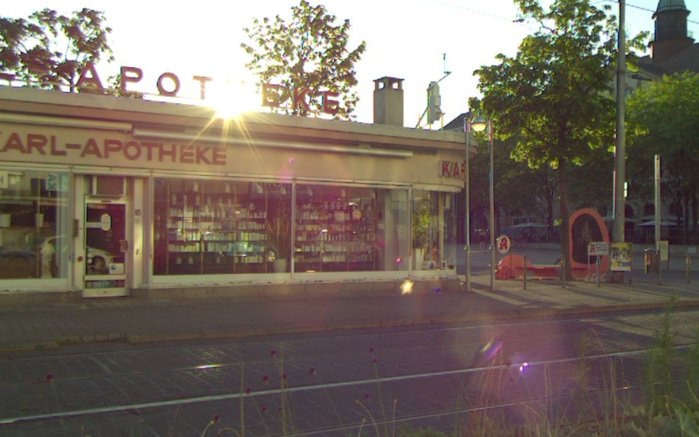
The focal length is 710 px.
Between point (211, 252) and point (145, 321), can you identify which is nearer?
point (145, 321)

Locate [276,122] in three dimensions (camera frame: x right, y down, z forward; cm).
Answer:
(-167, -209, 1621)

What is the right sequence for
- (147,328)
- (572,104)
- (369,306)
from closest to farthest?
(147,328) → (369,306) → (572,104)

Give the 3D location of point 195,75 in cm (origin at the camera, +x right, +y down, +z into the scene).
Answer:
(-341, -303, 1577)

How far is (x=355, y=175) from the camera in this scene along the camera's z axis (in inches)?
699

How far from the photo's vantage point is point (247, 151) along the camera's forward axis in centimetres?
1630

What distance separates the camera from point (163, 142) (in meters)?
15.3

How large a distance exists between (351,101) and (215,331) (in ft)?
61.1

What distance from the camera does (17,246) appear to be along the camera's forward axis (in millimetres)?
14505

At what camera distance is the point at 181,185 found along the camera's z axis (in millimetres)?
38865

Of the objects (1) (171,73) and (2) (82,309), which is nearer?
(2) (82,309)

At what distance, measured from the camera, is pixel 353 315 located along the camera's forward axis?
38.3ft

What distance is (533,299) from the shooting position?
15.6 m

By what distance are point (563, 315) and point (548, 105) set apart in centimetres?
1057

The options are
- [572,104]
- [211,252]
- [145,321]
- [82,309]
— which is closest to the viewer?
[145,321]

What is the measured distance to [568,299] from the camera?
1595 centimetres

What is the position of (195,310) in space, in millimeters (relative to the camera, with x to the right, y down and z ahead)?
(-2738, 1579, 12711)

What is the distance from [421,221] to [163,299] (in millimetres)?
8027

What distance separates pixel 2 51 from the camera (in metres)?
27.6

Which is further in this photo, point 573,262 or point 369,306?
point 573,262

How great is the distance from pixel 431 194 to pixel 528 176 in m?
42.7

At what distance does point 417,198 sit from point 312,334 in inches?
382

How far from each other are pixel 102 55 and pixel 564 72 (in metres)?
18.8
